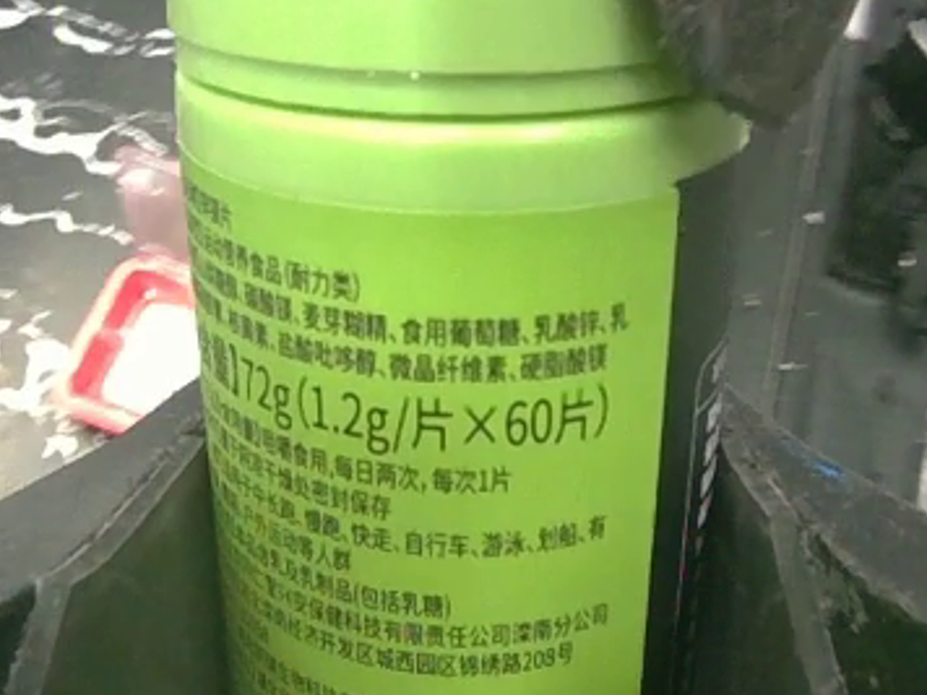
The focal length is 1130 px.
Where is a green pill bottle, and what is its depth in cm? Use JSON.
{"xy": [456, 149], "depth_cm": 7.9}
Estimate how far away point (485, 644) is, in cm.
9.3
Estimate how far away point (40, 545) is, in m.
0.082
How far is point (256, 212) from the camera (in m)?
0.085
